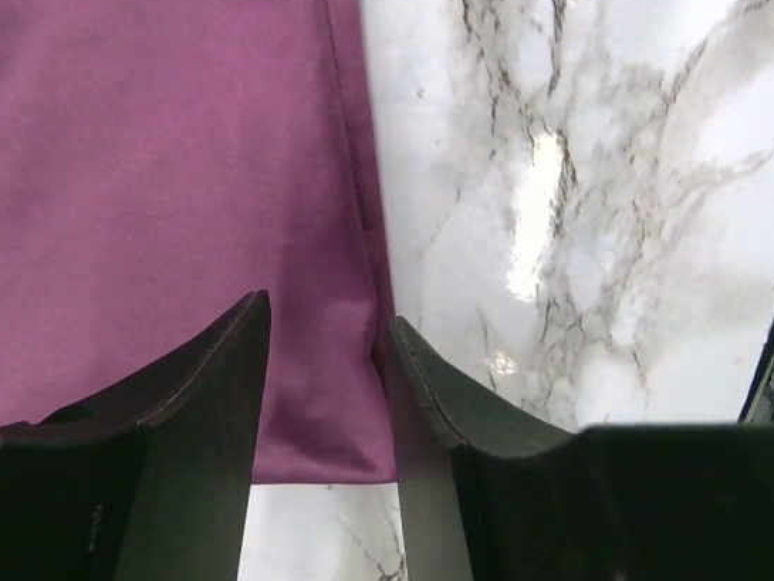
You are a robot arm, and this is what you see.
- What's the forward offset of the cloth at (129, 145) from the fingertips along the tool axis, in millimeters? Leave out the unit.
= 49
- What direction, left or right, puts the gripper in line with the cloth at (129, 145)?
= left
